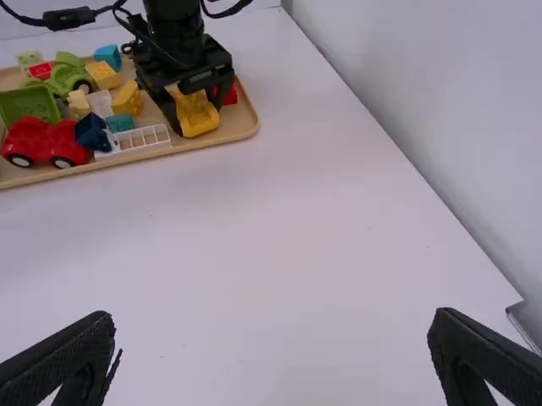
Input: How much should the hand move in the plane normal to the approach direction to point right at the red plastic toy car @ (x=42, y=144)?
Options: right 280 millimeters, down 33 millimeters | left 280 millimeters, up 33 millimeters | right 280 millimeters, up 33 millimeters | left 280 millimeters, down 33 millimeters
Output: left 280 millimeters, down 33 millimeters
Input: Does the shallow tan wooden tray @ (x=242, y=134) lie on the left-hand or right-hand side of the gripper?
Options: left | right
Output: left
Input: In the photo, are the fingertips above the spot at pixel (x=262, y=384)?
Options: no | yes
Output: yes
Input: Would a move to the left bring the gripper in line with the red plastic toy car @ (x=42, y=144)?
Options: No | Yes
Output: Yes
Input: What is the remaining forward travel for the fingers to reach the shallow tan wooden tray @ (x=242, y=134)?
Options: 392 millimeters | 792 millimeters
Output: 392 millimeters
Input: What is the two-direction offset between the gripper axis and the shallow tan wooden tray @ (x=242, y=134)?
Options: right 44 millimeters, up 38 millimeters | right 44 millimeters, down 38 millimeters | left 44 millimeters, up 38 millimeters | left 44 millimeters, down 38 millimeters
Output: left 44 millimeters, down 38 millimeters
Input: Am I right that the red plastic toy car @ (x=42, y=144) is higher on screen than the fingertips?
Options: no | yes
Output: yes
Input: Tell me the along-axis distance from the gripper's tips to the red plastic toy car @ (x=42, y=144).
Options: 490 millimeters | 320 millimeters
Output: 320 millimeters
